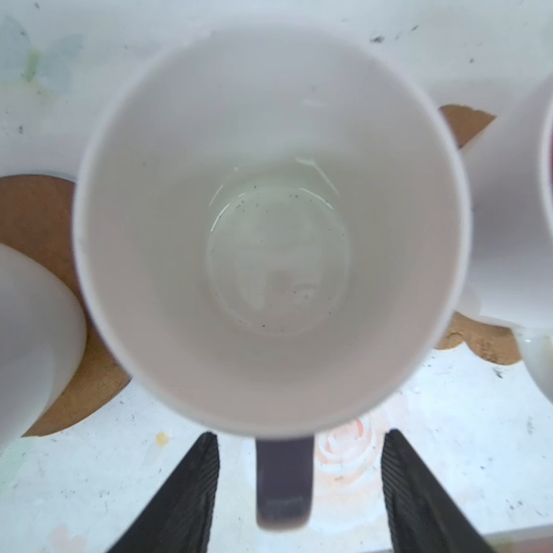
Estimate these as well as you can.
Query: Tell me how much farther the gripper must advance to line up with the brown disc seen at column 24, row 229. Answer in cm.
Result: 7.7
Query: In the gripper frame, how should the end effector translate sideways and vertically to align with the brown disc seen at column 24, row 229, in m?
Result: 0.124 to the left, 0.039 up
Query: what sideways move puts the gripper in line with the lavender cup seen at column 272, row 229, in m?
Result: 0.013 to the left
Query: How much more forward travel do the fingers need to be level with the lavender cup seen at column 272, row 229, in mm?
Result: 86
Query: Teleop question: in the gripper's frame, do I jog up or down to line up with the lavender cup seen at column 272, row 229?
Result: up
